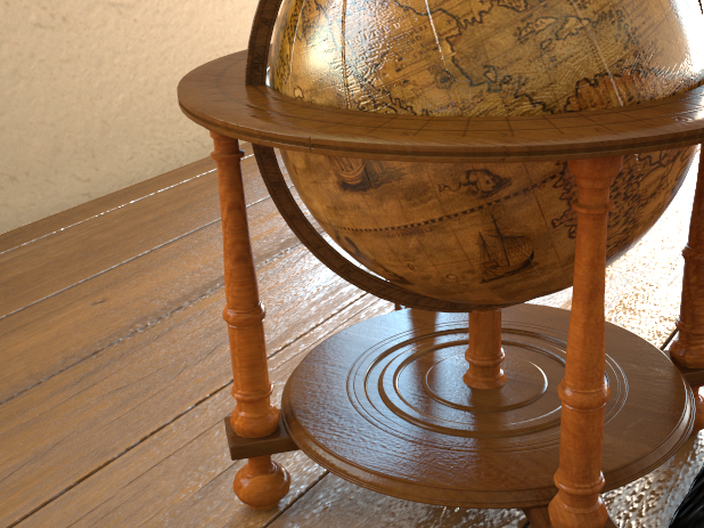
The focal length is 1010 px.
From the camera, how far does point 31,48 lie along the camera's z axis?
4338 mm

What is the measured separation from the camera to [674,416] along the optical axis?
86.2 inches

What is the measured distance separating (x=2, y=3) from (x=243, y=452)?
268 centimetres

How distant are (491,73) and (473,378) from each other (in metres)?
0.89

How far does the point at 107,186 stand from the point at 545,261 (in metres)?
3.30

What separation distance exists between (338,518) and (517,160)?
1104mm

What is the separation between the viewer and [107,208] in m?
4.61

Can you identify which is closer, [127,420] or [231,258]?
[231,258]

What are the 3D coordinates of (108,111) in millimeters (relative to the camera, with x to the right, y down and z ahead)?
(-1113, -697, 4748)

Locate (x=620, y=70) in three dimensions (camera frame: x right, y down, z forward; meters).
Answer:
(0.46, -0.33, 1.74)

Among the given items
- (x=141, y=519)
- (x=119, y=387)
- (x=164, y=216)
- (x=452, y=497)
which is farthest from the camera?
(x=164, y=216)

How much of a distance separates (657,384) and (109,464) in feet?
4.52

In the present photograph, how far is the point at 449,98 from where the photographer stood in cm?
173

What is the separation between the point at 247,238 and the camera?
2144 mm

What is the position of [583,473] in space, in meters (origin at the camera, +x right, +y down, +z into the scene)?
(0.43, 0.39, 1.83)

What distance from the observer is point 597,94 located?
5.67ft

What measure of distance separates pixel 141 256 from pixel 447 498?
232cm

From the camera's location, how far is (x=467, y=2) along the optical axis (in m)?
1.71

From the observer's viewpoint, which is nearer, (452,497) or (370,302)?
(452,497)

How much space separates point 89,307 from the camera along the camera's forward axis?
3.56 metres

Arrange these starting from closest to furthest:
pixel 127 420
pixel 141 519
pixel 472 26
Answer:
pixel 472 26 < pixel 141 519 < pixel 127 420

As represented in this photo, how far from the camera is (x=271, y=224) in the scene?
430 cm

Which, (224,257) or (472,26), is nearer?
(472,26)
